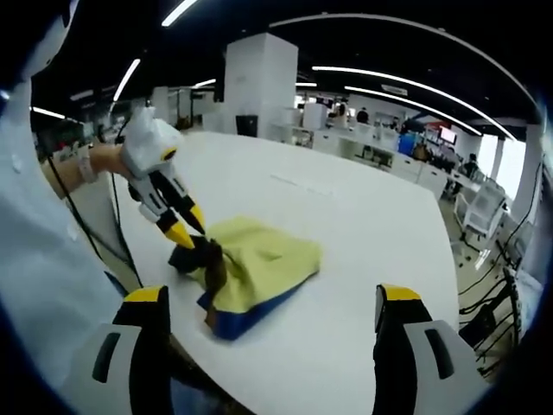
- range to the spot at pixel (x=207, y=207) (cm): 50.4
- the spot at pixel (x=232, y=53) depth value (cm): 256.6
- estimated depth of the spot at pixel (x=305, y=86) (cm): 589.6
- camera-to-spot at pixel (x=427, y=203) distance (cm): 62.9
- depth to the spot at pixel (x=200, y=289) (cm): 27.6
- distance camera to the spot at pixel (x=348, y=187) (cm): 69.4
